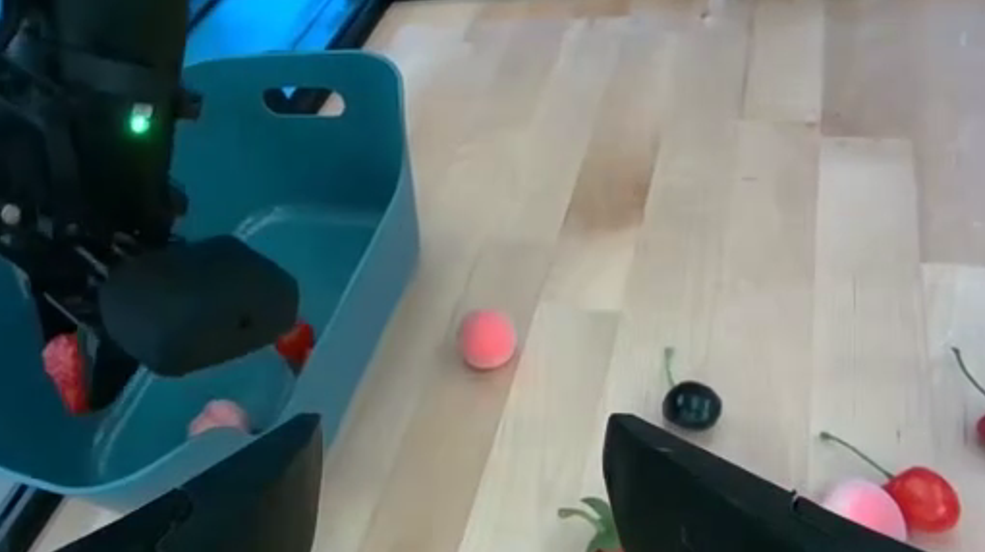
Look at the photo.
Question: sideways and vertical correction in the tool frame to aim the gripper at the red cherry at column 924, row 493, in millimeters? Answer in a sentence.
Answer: The sideways and vertical offset from the gripper's axis to the red cherry at column 924, row 493 is 192 millimeters right and 84 millimeters down.

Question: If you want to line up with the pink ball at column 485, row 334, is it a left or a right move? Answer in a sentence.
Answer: To center on the pink ball at column 485, row 334, the arm must translate right.

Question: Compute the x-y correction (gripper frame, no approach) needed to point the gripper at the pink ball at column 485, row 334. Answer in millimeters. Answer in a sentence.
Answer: The sideways and vertical offset from the gripper's axis to the pink ball at column 485, row 334 is 32 millimeters right and 59 millimeters down.

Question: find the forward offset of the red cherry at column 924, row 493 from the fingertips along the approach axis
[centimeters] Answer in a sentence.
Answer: Ignoring sideways offset, the red cherry at column 924, row 493 is ahead of the fingertips along the gripper's axis by 11.1 centimeters.

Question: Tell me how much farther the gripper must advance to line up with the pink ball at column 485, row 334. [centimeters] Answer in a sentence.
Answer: For the fingertips to be even with the pink ball at column 485, row 334, the arm must advance 22.4 centimeters.

